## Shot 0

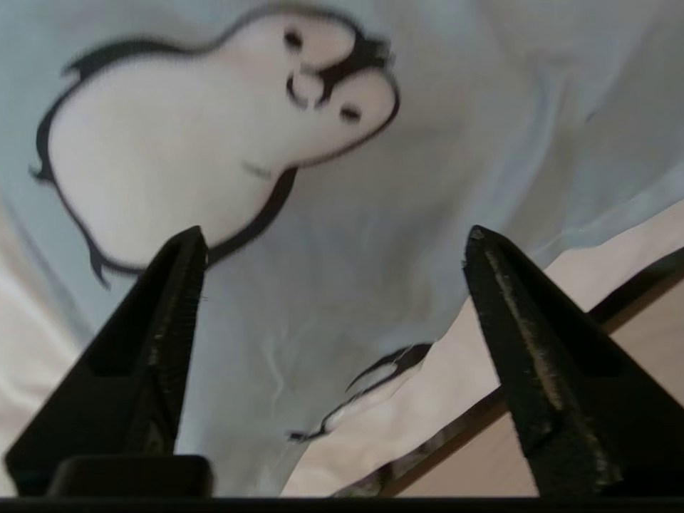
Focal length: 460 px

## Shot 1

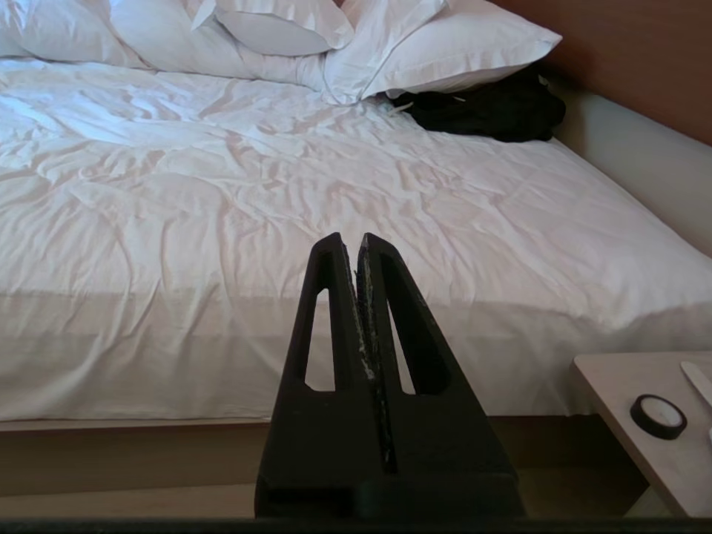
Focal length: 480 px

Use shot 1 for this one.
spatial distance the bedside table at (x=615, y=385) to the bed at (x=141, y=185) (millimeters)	783
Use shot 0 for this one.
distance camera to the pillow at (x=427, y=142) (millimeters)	258
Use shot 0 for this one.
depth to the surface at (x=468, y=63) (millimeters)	258
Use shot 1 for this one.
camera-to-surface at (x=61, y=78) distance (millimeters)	1227
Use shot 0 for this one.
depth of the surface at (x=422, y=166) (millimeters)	257
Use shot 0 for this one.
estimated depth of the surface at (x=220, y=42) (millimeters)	248
